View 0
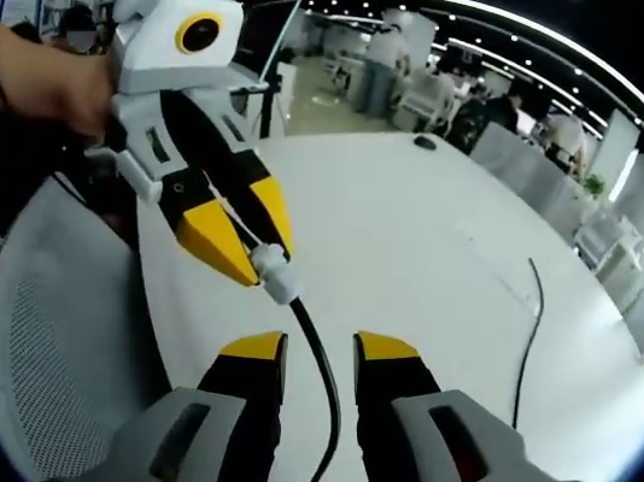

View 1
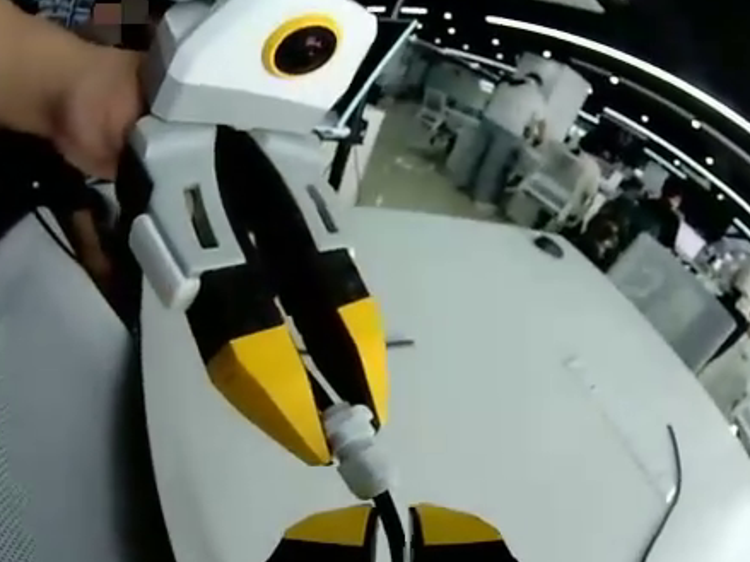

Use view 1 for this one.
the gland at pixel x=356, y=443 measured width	14 millimetres
